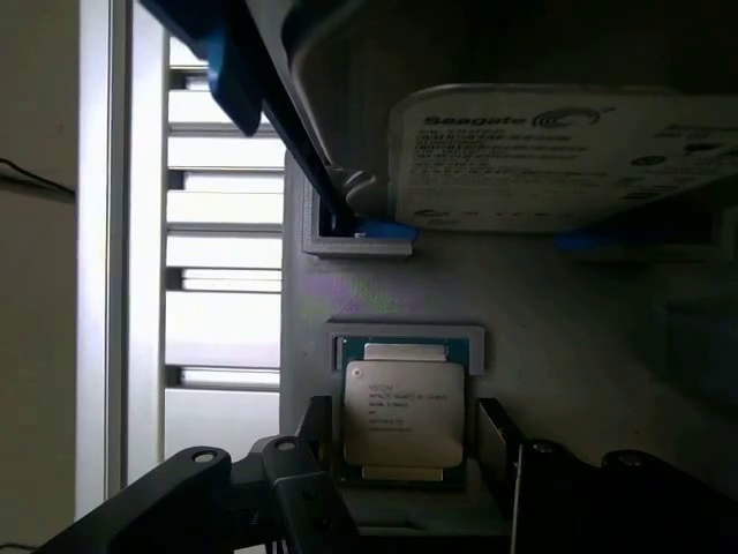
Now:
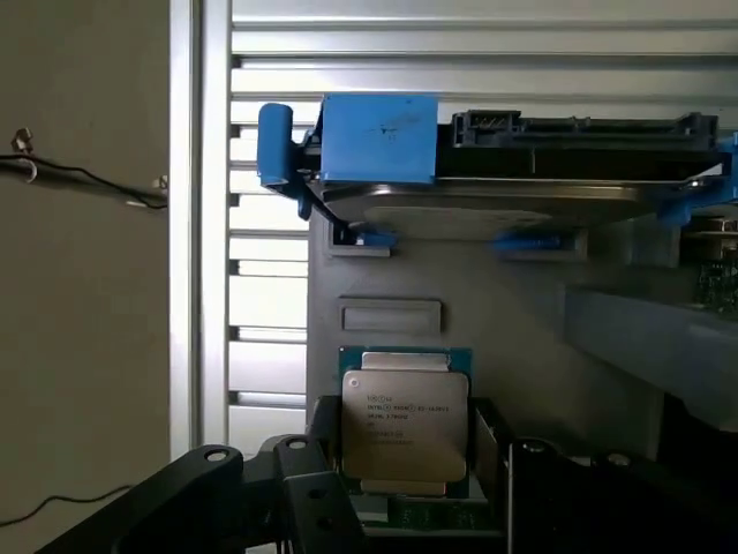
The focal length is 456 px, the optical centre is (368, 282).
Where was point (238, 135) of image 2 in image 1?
[180, 86]
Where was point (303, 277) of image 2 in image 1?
[275, 291]
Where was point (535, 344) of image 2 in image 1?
[626, 387]
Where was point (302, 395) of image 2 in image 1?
hidden
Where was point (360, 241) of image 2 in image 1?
[361, 234]
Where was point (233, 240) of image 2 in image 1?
[172, 239]
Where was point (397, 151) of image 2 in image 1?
out of view
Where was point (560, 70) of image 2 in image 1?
out of view
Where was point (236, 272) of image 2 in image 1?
[179, 286]
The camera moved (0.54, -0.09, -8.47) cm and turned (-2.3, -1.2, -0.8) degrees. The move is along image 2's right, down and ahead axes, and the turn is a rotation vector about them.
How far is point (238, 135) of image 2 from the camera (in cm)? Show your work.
Match in image 1: (180, 86)
Lens distortion: small
Without the rotation = (180, 86) rotated by (2.3, 1.2, 0.8) degrees = (191, 63)
Parallax in y = 63 - 135 = -72 px
Pixels from centre = 63 - 282 = -219 px
Depth = (focal length × move down - pixels from centre × move ahead) / parallax = (456 × (-0.09) - (-219) × (-8.47)) / (-72) = (-41.04 - 1854.93) / (-72) = -1895.97 / (-72) = 26.3 cm
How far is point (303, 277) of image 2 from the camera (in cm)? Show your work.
Match in image 1: (275, 291)
Lens distortion: small
Without the rotation = (275, 291) rotated by (2.3, 1.2, 0.8) degrees = (285, 271)
Parallax in x = 285 - 303 = -18 px
Pixels from centre = 285 - 368 = -83 px
Depth = (focal length × move right - pixels from centre × move ahead) / parallax = (456 × 0.54 - (-83) × (-8.47)) / (-18) = (246.24 - 703.01) / (-18) = -456.77 / (-18) = 25.4 cm
